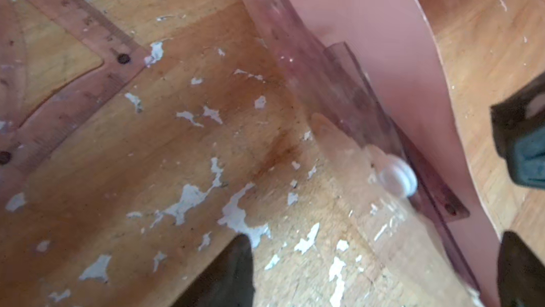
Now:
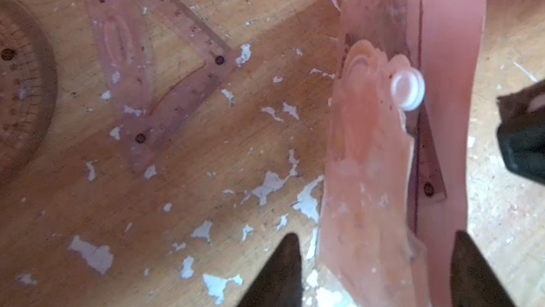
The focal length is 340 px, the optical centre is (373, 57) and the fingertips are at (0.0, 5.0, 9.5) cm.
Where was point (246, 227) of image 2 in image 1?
[157, 254]
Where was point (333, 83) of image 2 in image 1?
[260, 84]
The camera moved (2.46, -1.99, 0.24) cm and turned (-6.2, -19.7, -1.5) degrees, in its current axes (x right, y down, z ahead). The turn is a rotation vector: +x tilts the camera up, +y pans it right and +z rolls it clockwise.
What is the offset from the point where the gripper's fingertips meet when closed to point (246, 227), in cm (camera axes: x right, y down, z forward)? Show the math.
In image 1: (157, 254)
Lens distortion: small
With the camera's turn undone = (157, 254) rotated by (6.2, 19.7, 1.5) degrees = (299, 182)
Parallax in x = 299 - 246 = 53 px
Pixels from centre = 299 - 373 = -74 px
Depth = (focal length * move right - pixels from centre * move ahead) / parallax = (340 * 2.46 - (-74) * 0.24) / 53 = (836.4 - (-17.76)) / 53 = 854.16 / 53 = 16.1 cm
Right of the camera: about -6.1 cm
Down from the camera: about 7.5 cm
Offset = (right, down, depth) - fingertips = (-6.1, 7.5, 16.1) - (0.0, 5.0, 9.5) = (-6.1, 2.5, 6.6) cm
Between the fingers? no
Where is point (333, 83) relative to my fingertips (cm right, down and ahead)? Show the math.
In image 1: (260, 84)
Lens distortion: small
With the camera's turn undone = (260, 84) rotated by (6.2, 19.7, 1.5) degrees = (381, 45)
Parallax in x = 381 - 333 = 48 px
Pixels from centre = 381 - 373 = 8 px
Depth = (focal length * move right - pixels from centre * move ahead) / parallax = (340 * 2.46 - 8 * 0.24) / 48 = (836.4 - 1.92) / 48 = 834.48 / 48 = 17.4 cm
Right of the camera = (x - centre x) * depth / focal length = (333 - 373) * 17.4 / 340 = -2.0 cm
Down from the camera = (y - centre y) * depth / focal length = (83 - 57) * 17.4 / 340 = 1.3 cm
Offset = (right, down, depth) - fingertips = (-2.0, 1.3, 17.4) - (0.0, 5.0, 9.5) = (-2.0, -3.7, 7.9) cm
Between the fingers? no
